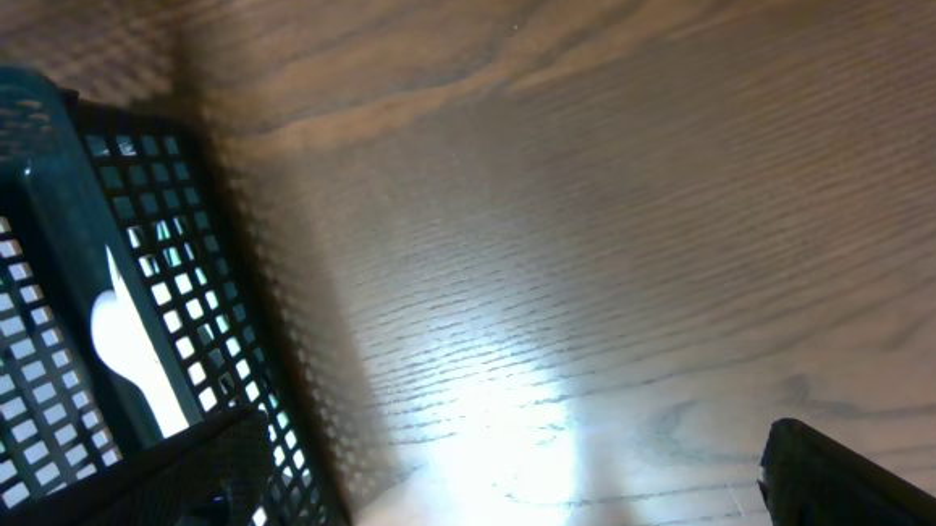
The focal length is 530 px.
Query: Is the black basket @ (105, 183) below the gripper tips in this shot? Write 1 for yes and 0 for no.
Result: 0
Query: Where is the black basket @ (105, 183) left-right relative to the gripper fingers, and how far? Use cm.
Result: Left 15 cm
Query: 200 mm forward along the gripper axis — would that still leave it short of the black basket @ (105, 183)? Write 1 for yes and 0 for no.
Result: 0
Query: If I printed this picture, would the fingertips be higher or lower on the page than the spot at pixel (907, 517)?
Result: Higher
